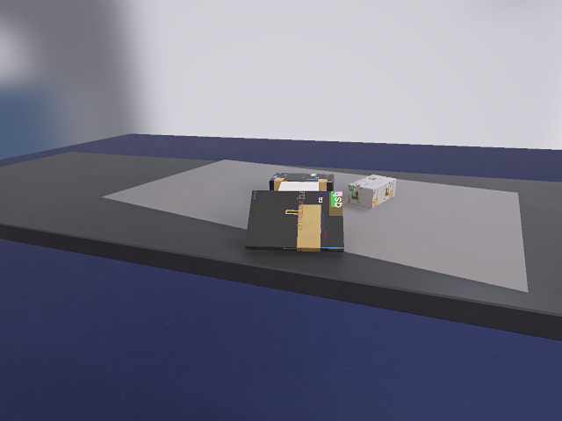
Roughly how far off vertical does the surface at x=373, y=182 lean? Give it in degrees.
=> approximately 89 degrees
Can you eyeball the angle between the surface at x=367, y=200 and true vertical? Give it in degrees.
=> approximately 0 degrees
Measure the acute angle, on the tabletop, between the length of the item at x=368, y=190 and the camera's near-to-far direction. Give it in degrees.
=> approximately 42 degrees
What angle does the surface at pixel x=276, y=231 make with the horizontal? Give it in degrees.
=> approximately 37 degrees
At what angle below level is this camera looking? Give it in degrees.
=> approximately 20 degrees
